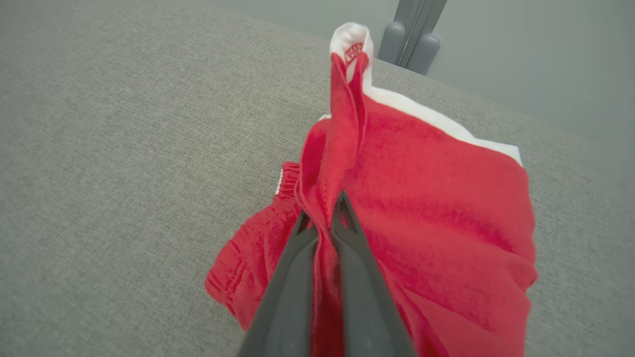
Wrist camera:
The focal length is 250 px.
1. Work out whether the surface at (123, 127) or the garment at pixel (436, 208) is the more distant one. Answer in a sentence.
Checking the surface at (123, 127) against the garment at pixel (436, 208), the farther from the camera turns out to be the surface at (123, 127).
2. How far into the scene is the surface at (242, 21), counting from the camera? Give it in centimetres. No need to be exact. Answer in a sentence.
The surface at (242, 21) sits 26 centimetres from the camera.
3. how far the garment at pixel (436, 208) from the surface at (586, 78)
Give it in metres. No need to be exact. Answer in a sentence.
Between the garment at pixel (436, 208) and the surface at (586, 78), the distance is 0.48 metres.
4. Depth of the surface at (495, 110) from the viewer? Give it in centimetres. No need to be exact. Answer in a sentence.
The camera is separated from the surface at (495, 110) by 23 centimetres.
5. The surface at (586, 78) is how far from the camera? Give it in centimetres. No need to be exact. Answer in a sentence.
The surface at (586, 78) has a depth from the camera of 38 centimetres.
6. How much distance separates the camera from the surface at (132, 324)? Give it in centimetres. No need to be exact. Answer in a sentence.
In this image, the depth of the surface at (132, 324) is roughly 14 centimetres.
